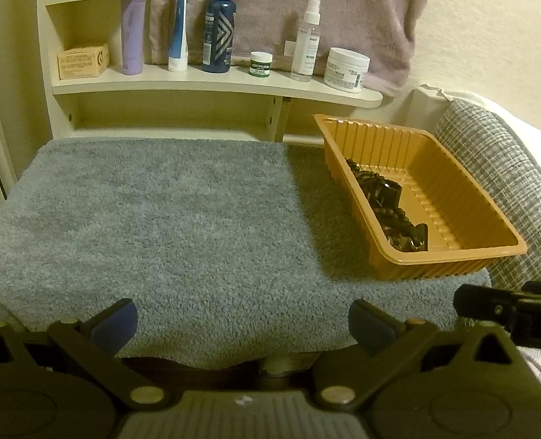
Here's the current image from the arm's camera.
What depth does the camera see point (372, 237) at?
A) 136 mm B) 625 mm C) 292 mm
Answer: C
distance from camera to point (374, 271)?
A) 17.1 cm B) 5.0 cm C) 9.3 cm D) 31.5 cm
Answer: D
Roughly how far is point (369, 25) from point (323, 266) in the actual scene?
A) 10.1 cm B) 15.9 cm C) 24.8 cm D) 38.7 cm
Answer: D
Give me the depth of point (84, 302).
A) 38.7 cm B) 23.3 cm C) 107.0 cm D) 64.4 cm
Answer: B
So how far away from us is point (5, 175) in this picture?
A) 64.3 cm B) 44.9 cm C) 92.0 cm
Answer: B
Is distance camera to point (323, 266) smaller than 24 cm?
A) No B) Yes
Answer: A
